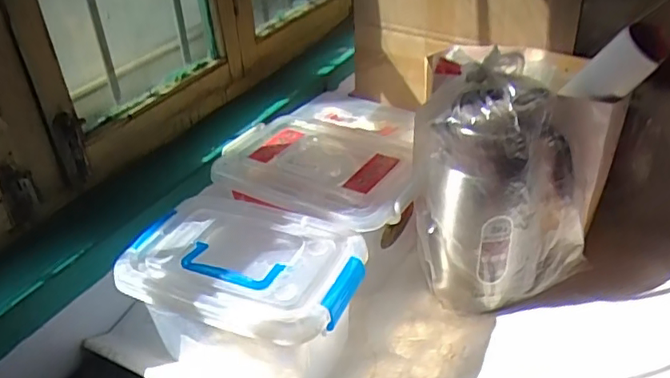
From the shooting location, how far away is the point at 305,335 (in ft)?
1.943

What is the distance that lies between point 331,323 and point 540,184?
32.4 cm

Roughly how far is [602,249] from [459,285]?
1.024ft

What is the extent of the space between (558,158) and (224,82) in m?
0.597

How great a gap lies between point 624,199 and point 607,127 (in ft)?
0.906

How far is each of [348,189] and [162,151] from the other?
332 millimetres

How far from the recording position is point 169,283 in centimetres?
65.2

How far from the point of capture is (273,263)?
2.216 ft

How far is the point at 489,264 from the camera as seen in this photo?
2.477ft

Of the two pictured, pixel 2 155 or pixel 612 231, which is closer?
pixel 2 155

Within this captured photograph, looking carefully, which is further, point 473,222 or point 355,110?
point 355,110

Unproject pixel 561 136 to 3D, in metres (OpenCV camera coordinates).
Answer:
(0.282, -0.065, 0.727)

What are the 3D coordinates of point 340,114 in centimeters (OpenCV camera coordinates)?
(1.1, -13.1, 103.6)

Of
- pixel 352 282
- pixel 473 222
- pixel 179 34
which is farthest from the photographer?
pixel 179 34

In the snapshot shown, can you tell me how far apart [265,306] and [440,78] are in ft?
1.303

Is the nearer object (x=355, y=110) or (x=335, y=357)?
(x=335, y=357)

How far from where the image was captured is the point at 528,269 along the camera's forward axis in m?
0.775

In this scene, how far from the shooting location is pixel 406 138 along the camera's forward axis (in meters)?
0.937

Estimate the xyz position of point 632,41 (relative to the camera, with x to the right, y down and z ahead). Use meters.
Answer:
(0.354, -0.175, 0.695)

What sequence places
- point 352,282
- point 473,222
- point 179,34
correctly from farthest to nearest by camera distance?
point 179,34 > point 473,222 > point 352,282

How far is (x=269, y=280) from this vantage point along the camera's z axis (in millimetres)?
648

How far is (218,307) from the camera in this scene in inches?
24.48

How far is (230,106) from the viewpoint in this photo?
110.6 cm
